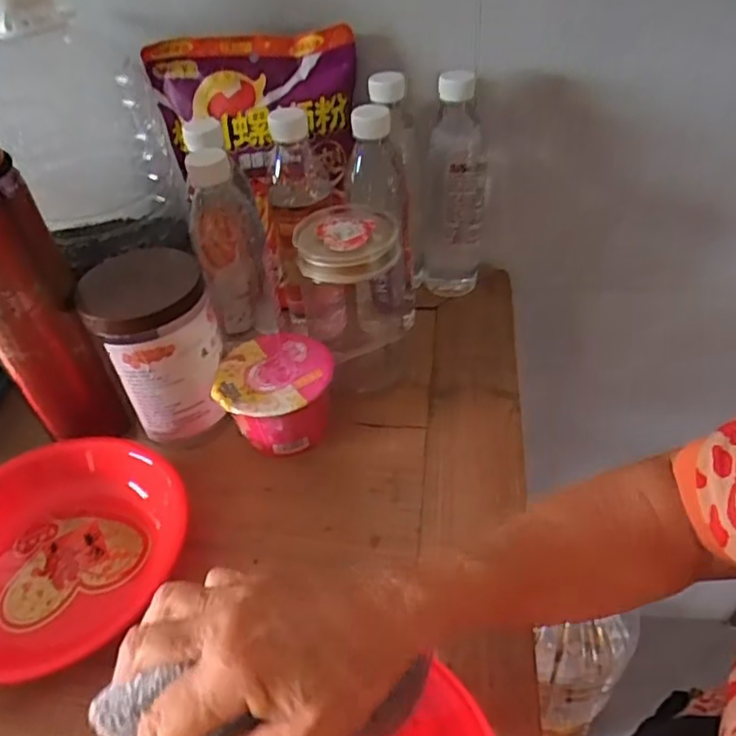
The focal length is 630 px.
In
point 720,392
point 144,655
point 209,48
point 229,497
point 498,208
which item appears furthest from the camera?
point 720,392

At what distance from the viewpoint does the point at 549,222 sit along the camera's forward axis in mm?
654

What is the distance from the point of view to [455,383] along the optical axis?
590 mm

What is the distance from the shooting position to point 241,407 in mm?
495

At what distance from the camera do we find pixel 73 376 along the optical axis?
0.515 metres

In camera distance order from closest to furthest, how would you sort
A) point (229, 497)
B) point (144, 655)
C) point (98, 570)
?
point (144, 655)
point (98, 570)
point (229, 497)

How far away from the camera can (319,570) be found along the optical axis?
0.458 meters

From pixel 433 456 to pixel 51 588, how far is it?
12.09 inches

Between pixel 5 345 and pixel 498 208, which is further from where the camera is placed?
pixel 498 208

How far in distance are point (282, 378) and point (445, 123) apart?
0.280 meters

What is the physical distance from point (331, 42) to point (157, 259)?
254mm

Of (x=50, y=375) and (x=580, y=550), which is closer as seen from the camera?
(x=580, y=550)

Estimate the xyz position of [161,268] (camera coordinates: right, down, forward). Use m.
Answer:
(-0.171, -0.083, 0.521)

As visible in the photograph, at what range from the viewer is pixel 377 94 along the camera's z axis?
55.5 centimetres

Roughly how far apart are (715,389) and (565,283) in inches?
11.31

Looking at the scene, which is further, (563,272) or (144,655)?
(563,272)

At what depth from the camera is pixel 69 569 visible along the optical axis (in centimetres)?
46.7

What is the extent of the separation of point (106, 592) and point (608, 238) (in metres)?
0.584

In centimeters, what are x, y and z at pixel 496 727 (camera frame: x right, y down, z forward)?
(7.8, 21.9, 38.2)

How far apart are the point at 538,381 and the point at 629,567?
23.06 inches

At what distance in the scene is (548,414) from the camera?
93.2cm

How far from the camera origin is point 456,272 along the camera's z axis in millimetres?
716

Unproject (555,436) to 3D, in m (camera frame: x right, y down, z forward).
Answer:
(0.284, 0.103, 0.953)
